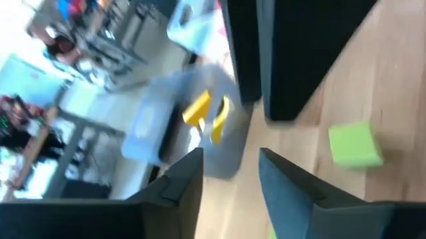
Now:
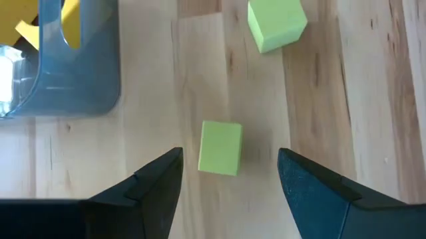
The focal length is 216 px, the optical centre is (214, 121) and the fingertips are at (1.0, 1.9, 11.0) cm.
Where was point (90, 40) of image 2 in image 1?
[226, 137]
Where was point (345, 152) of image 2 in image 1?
out of view
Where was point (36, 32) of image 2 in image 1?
[203, 127]
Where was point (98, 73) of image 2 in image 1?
[226, 155]
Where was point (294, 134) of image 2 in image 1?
out of view
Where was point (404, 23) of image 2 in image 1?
out of view
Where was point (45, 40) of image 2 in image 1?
[204, 136]
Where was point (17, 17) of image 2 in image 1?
[201, 113]
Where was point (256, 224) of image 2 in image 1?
out of view
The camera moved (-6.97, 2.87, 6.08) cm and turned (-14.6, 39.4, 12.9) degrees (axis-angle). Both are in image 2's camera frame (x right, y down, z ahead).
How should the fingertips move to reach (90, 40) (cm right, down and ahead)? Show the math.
Same point in image 1: (226, 137)
Lens distortion: small
With the camera's turn undone = (226, 137) rotated by (14.6, -39.4, -12.9) degrees = (52, 93)
Parallax in y = 93 - 40 = 53 px
Pixels from centre = 93 - 121 = -28 px
Depth = (focal length * move down - pixels from centre * move ahead) / parallax = (216 * 2.87 - (-28) * 6.08) / 53 = (619.92 - (-170.24)) / 53 = 790.16 / 53 = 14.9 cm
Right of the camera = (x - centre x) * depth / focal length = (90 - 214) * 14.9 / 216 = -8.6 cm
Down from the camera = (y - centre y) * depth / focal length = (40 - 121) * 14.9 / 216 = -5.6 cm
Offset = (right, down, depth) - fingertips = (-8.6, -5.6, 14.9) - (1.0, 1.9, 11.0) = (-9.6, -7.5, 3.9) cm
If I closed now, would that point be between the fingertips? no
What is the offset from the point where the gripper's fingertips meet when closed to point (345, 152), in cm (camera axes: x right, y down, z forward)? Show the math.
Same point in image 1: out of view, so can't triangulate
Depth: about 15.7 cm
Right of the camera = (x - centre x) * depth / focal length = (345 - 214) * 15.7 / 216 = 9.5 cm
Down from the camera = (y - centre y) * depth / focal length = (152 - 121) * 15.7 / 216 = 2.3 cm
Offset = (right, down, depth) - fingertips = (9.5, 2.3, 15.7) - (1.0, 1.9, 11.0) = (8.5, 0.4, 4.7) cm
If I closed now, would that point be between the fingertips? no
